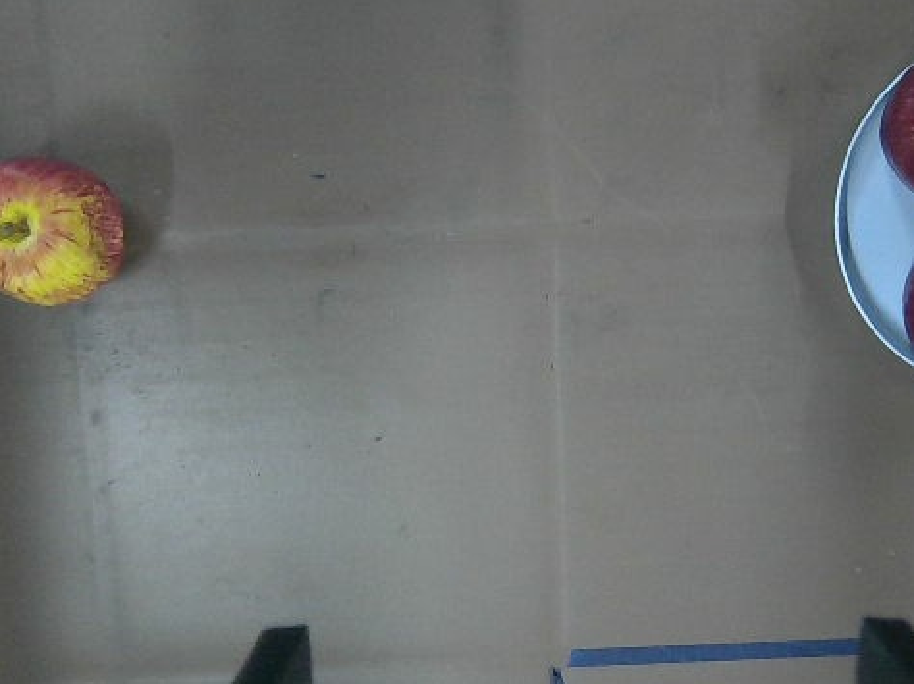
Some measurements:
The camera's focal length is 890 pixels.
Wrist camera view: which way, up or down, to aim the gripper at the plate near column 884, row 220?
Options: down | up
up
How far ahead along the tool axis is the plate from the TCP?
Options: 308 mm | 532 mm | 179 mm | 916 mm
308 mm
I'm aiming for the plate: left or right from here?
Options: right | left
right
